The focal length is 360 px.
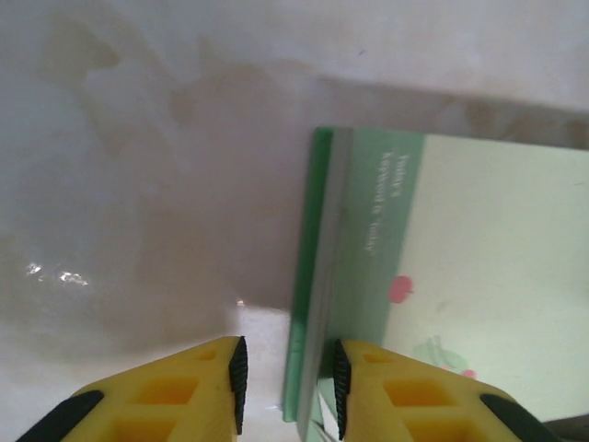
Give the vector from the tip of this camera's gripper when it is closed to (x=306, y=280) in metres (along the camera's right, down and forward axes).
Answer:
(0.004, -0.019, 0.006)

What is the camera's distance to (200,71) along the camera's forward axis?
0.08 metres

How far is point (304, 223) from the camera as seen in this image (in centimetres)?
9.4

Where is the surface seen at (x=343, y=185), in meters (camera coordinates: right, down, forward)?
(0.012, -0.008, 0.079)

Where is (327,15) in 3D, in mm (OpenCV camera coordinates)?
(9, -46, 80)

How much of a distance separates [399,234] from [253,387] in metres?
0.06

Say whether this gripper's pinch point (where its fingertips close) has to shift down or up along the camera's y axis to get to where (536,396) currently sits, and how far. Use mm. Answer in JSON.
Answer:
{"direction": "down", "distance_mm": 23}

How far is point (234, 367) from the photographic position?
0.252ft

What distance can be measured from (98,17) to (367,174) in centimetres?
6.2

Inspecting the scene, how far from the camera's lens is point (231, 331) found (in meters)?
0.10

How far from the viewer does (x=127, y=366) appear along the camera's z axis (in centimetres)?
9.6

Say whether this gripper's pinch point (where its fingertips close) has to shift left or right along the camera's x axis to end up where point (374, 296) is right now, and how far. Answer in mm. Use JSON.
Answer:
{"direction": "right", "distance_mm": 20}

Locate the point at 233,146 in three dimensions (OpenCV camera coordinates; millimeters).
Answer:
(-13, -18, 84)

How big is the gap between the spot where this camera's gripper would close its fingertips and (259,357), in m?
0.02

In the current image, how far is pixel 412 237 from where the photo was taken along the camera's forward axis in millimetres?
87

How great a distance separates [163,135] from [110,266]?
0.111 ft

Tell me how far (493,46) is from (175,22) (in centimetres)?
7.8

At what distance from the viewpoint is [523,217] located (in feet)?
0.31

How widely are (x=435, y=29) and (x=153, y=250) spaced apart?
0.286 feet

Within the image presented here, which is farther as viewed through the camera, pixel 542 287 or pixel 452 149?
pixel 542 287

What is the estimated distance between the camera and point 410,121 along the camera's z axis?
0.305 ft

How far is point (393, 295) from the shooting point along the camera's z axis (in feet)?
0.30

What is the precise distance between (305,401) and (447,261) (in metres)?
0.06

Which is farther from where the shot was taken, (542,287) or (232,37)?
(542,287)
